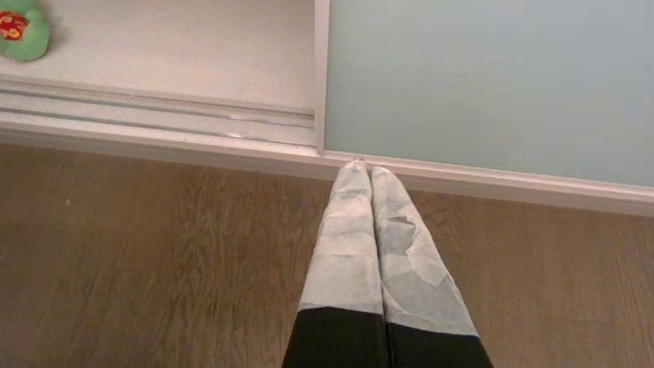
### Find the depth of the spot at (x=141, y=255). I need it in meters. Reply in plain English.
The spot at (x=141, y=255) sits about 0.717 m away.

### From where this photo was taken, how far away is the spot at (x=67, y=146)? I need it in meters. Reply in plain English.
0.798 m or so.

### Depth to the spot at (x=190, y=247), please. I need it in meters. Reply in plain English.
Around 0.727 m.

### Report the depth value at the spot at (x=100, y=317). I need it in meters. Reply in plain English.
Approximately 0.667 m.

